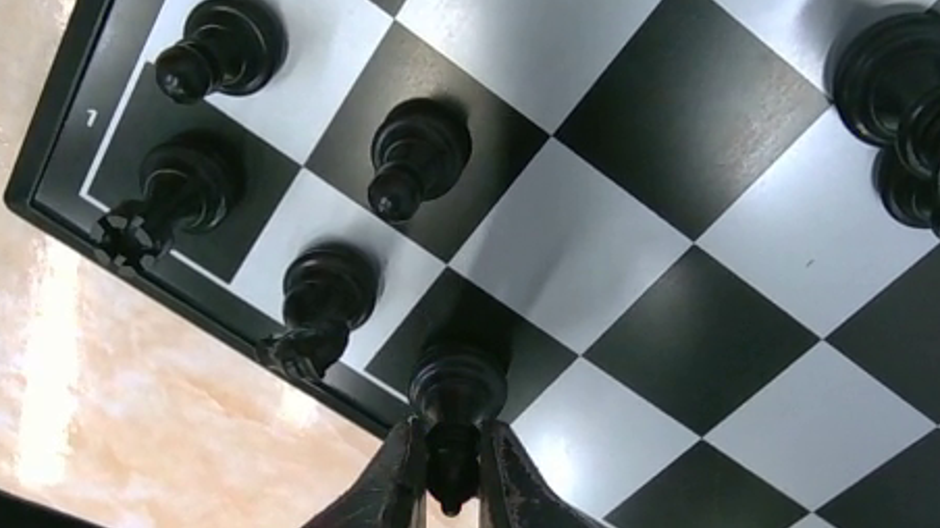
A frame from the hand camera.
Q: A vertical line starts at the photo's centre and slides sideways. To cross the board @ (820, 412) before reaching a side edge, which way should it slide, left or right?
A: Right
Q: Because of the board @ (820, 412), which side of the frame is the safe lane, right or left?
A: Left
Q: If this photo were rotated a quarter turn anticlockwise, which part would the black pawn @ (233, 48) end up in, top or bottom?
A: Bottom
